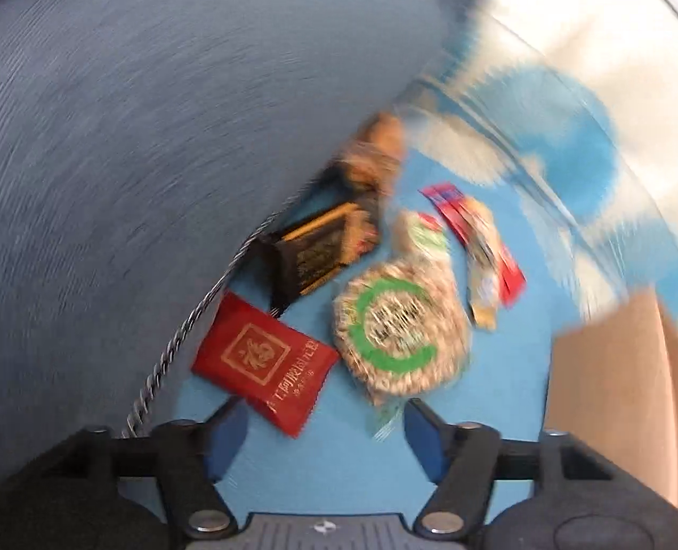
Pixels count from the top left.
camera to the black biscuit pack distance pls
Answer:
247 millimetres.
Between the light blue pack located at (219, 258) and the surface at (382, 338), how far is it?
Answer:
I don't see a light blue pack.
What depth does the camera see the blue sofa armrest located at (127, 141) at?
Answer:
73 millimetres.
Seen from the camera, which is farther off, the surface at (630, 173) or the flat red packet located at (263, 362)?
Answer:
The surface at (630, 173).
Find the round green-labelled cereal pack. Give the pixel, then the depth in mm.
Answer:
(401, 338), 225 millimetres
